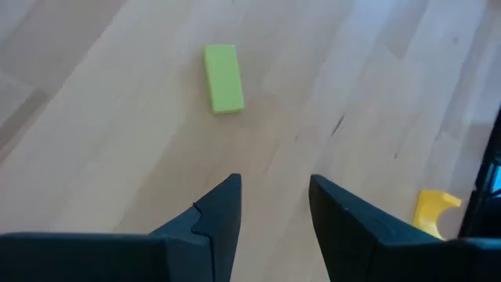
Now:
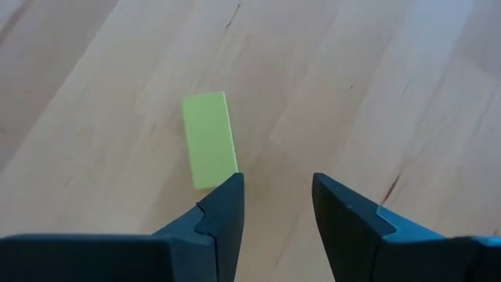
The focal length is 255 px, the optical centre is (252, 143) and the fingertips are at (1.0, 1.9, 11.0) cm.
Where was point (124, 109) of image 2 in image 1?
[158, 53]
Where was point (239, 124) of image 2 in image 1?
[243, 71]
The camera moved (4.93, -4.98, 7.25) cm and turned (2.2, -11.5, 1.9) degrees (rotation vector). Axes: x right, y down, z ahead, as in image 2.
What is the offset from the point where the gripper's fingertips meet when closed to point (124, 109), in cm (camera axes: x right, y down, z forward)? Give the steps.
Match in image 1: (158, 53)
Lens distortion: small
With the camera's turn undone = (158, 53) rotated by (-2.2, 11.5, -1.9) degrees = (211, 70)
Parallax in x = 211 - 124 = 87 px
Pixels from centre = 211 - 252 = -41 px
Depth = (focal length · move right - pixels from centre · move ahead) / parallax = (255 · 4.93 - (-41) · 7.25) / 87 = (1257.15 - (-297.25)) / 87 = 1554.4 / 87 = 17.9 cm
Right of the camera = (x - centre x) · depth / focal length = (124 - 252) · 17.9 / 255 = -9.0 cm
Down from the camera = (y - centre y) · depth / focal length = (109 - 143) · 17.9 / 255 = -2.4 cm
Offset = (right, down, depth) - fingertips = (-9.0, -2.4, 17.9) - (1.0, 1.9, 11.0) = (-10.0, -4.3, 6.9) cm
If I closed now, would that point be between the fingertips? no
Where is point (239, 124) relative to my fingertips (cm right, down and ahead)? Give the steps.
Match in image 1: (243, 71)
Lens distortion: small
With the camera's turn undone = (243, 71) rotated by (-2.2, 11.5, -1.9) degrees = (292, 80)
Parallax in x = 292 - 239 = 53 px
Pixels from centre = 292 - 252 = 40 px
Depth = (focal length · move right - pixels from centre · move ahead) / parallax = (255 · 4.93 - 40 · 7.25) / 53 = (1257.15 - 290) / 53 = 967.15 / 53 = 18.2 cm
Right of the camera = (x - centre x) · depth / focal length = (239 - 252) · 18.2 / 255 = -0.9 cm
Down from the camera = (y - centre y) · depth / focal length = (124 - 143) · 18.2 / 255 = -1.4 cm
Offset = (right, down, depth) - fingertips = (-0.9, -1.4, 18.2) - (1.0, 1.9, 11.0) = (-1.9, -3.3, 7.2) cm
If I closed now, would that point be between the fingertips? no
